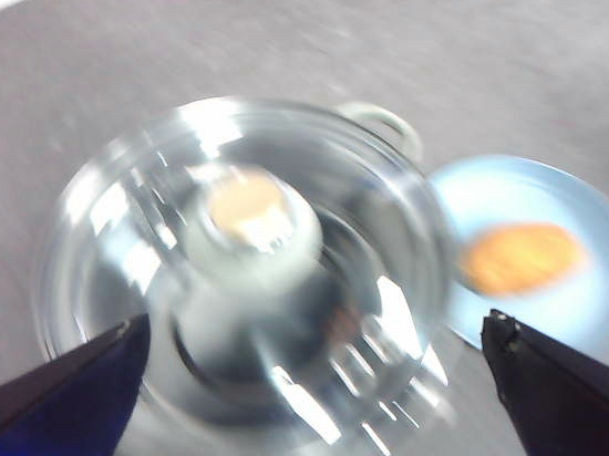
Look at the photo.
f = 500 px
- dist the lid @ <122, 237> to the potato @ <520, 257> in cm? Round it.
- 31 cm.
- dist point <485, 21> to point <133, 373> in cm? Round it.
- 62 cm.
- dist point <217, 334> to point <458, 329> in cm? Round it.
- 19 cm.
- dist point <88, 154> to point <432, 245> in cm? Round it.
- 36 cm.
